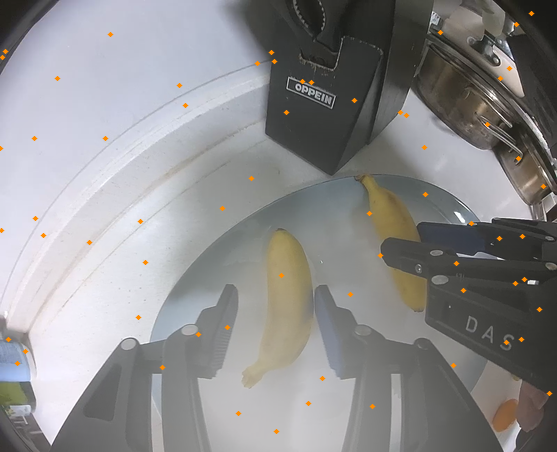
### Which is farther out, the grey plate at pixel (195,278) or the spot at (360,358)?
The grey plate at pixel (195,278) is deeper.

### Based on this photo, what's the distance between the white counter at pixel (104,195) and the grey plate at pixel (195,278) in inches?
I'd say 4.7 in.

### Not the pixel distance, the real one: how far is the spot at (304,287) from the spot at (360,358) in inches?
About 2.3 in apart.

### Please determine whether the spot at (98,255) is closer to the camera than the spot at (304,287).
No.

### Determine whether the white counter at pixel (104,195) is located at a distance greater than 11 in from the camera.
No.

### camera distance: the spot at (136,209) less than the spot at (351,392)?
No.

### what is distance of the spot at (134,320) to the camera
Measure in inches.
5.4 in from the camera.

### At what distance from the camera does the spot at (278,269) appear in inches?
Its depth is about 4.9 in.

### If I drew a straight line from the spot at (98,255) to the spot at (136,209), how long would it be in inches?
The distance is about 2.5 in.

